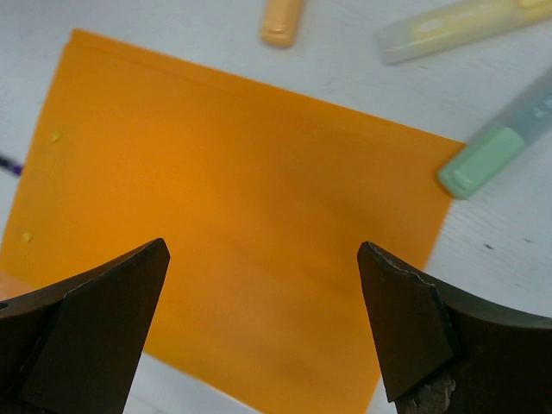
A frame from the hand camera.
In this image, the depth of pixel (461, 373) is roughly 7 cm.
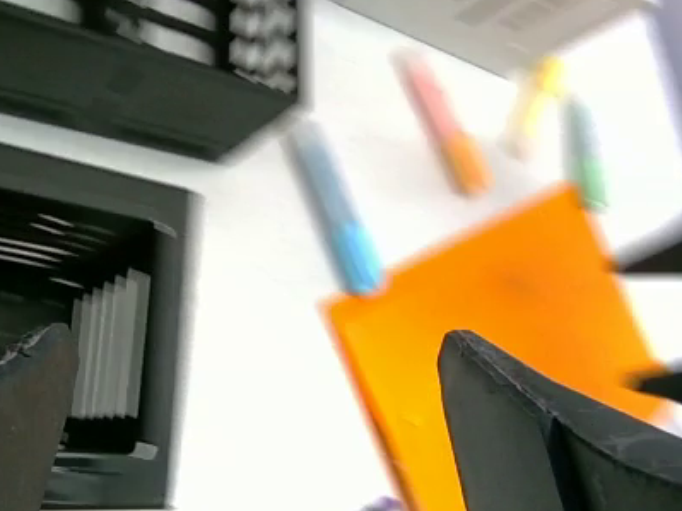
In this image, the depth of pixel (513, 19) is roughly 53 cm.
